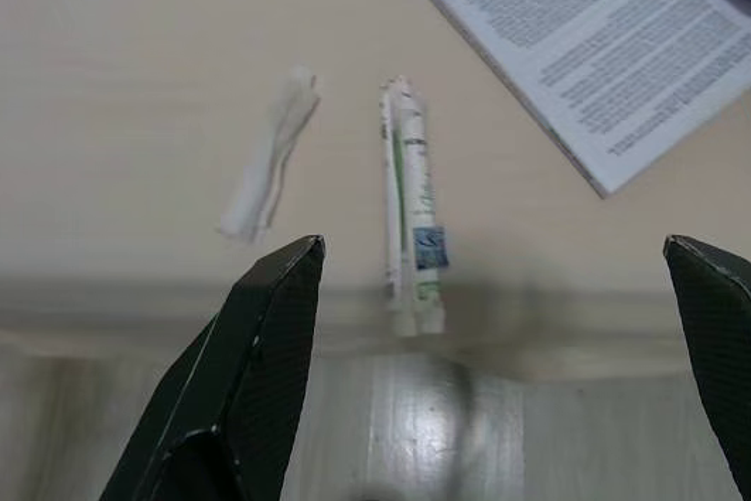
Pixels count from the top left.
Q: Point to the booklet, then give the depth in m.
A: <603, 17>, 0.36 m
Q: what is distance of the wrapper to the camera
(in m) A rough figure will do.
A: 0.36 m
